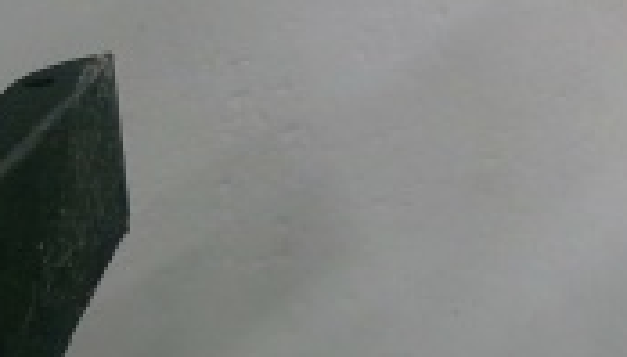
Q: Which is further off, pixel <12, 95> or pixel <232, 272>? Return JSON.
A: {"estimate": "pixel <232, 272>"}
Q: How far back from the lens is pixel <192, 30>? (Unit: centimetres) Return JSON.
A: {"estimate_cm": 15.8}
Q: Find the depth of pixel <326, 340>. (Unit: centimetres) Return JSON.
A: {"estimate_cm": 14.3}
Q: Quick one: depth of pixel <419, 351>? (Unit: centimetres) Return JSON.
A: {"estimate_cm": 14.3}
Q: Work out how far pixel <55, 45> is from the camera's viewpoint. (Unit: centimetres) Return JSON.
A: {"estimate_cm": 15.5}
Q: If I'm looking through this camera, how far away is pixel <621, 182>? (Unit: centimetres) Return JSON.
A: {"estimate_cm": 15.5}
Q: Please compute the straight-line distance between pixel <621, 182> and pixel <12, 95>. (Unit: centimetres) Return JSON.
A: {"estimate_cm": 11.6}
